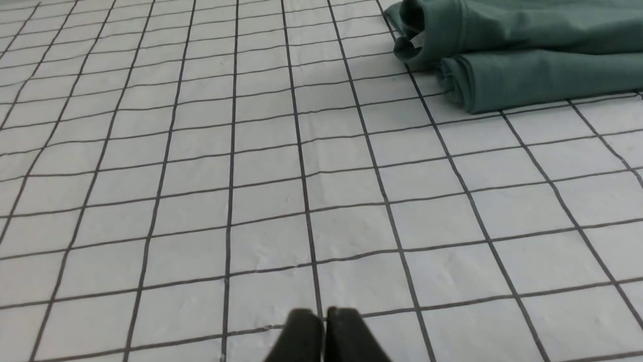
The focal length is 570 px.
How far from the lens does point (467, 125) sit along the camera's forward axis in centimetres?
40.6

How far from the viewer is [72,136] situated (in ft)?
1.447

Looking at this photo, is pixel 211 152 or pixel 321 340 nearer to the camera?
pixel 321 340

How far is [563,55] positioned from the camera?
1.310 ft

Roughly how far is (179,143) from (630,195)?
297 millimetres

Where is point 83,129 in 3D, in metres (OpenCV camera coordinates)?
(-0.185, -0.040, 0.449)

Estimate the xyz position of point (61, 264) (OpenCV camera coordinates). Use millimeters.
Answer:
(-150, 48, 328)

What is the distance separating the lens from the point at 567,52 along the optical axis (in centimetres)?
40.7

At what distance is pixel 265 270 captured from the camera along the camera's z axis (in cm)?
31.2

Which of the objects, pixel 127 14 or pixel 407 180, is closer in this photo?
pixel 407 180

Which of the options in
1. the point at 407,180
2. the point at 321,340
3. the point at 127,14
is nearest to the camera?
the point at 321,340

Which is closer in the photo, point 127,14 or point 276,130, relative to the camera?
point 276,130

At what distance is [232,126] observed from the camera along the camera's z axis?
0.435 metres

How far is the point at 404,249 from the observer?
31.6 cm

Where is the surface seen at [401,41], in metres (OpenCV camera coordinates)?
(0.064, -0.112, 0.470)

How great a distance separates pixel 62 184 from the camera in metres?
0.391

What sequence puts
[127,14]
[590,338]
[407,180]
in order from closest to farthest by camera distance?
[590,338], [407,180], [127,14]

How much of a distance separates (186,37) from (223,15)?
0.185ft

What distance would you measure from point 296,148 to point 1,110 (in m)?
0.263

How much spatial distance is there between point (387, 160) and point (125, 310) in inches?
7.40

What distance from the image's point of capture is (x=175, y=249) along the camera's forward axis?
0.331m

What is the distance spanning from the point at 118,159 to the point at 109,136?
3.4 cm

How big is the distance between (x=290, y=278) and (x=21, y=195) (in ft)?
0.672
